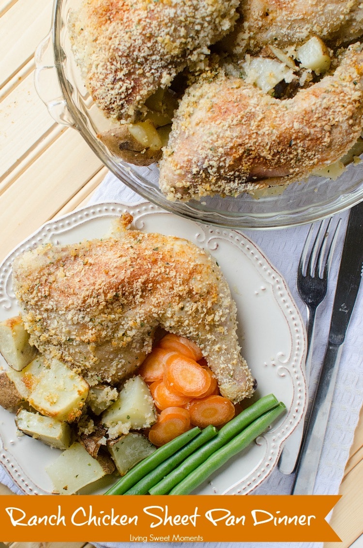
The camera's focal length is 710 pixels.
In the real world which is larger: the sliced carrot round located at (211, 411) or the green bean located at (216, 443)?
green bean

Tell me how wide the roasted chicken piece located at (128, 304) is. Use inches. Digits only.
4.4

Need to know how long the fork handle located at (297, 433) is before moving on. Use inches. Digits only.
5.1

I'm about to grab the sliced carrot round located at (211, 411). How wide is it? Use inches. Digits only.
0.9

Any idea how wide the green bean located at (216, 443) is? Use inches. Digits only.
0.3

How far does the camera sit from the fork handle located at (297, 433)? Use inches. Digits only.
21.7

